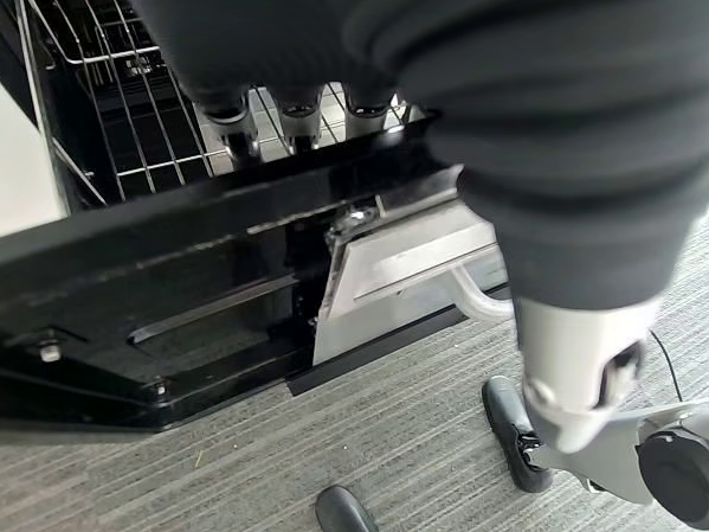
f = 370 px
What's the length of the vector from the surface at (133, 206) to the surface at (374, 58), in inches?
3 inches.

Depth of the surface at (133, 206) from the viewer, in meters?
0.10 meters.

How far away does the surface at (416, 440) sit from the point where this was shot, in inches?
26 inches.

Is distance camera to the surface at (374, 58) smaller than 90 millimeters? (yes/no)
Yes.

